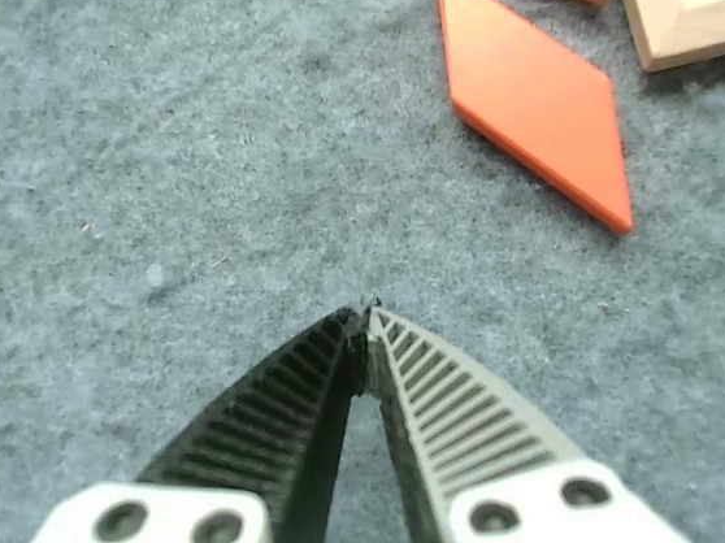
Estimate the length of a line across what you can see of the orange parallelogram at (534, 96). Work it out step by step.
True size ≈ 2.6 cm
Edges: (497, 147), (569, 49)
Apparent size = √((569 - 497)² + (147 - 49)²) = 122 px
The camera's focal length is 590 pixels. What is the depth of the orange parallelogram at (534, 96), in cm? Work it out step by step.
Distance from the camera = focal length × true size / apparent size = 590 × 2.6 / 122 = 12.6 cm
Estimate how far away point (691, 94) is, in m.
0.133
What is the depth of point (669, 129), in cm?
13.3
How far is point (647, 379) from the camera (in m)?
0.129
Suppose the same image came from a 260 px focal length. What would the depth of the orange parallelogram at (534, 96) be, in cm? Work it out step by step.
Distance from the camera = focal length × true size / apparent size = 260 × 2.6 / 122 = 5.5 cm
